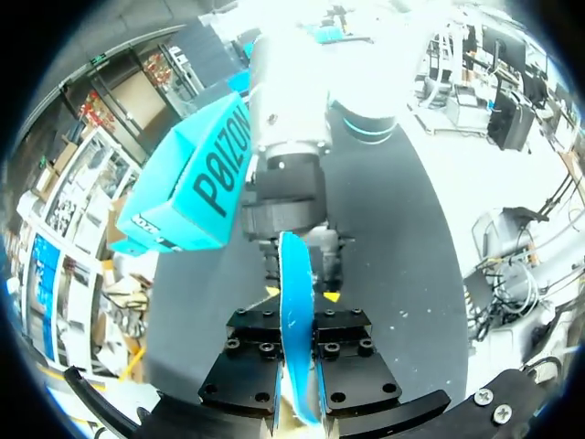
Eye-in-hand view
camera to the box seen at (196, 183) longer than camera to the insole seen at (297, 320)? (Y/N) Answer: Y
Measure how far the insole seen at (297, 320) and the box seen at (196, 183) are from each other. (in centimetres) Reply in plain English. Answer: Estimated: 29.8cm.
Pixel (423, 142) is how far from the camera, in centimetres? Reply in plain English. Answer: Estimated at 128.2cm.
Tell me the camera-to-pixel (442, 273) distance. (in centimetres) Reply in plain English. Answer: Maybe 22.5cm.
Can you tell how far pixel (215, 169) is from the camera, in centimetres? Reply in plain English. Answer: That's 34.7cm.
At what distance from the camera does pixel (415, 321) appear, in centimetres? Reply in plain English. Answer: 20.8cm.
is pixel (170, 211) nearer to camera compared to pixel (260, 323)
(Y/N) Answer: N
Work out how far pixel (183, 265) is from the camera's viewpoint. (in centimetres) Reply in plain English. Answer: Somewhere near 37.5cm.
